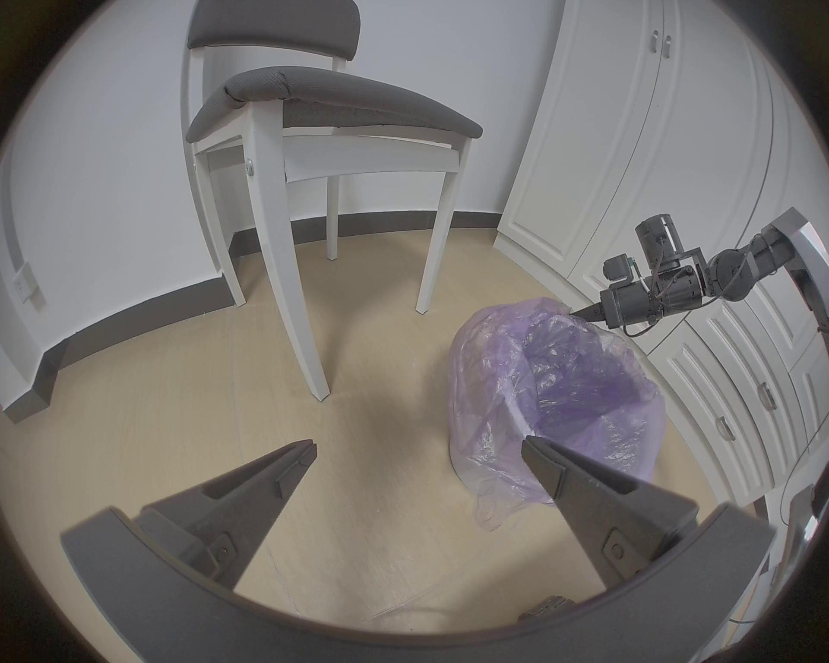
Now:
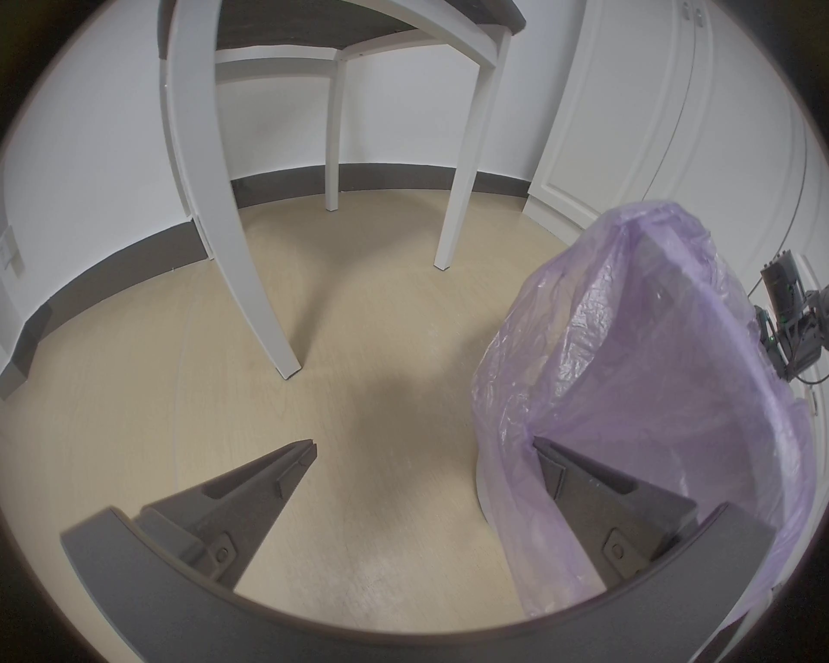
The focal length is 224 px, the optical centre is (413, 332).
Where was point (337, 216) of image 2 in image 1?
[337, 265]
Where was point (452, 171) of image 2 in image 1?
[431, 217]
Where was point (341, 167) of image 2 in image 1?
[339, 218]
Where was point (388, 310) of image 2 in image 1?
[384, 349]
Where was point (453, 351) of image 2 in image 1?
[430, 376]
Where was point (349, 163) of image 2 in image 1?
[345, 214]
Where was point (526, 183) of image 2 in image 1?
[497, 217]
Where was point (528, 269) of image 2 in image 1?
[491, 305]
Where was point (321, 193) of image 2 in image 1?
[321, 242]
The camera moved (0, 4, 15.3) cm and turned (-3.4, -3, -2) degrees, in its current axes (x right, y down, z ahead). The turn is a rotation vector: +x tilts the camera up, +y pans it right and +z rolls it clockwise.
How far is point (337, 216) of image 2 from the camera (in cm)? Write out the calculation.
Same point in image 1: (337, 265)
Lens distortion: too large to triangulate
Estimated depth: about 53.0 cm
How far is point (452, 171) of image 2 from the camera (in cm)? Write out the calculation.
Same point in image 1: (431, 217)
Lens distortion: too large to triangulate
Estimated depth: about 76.4 cm
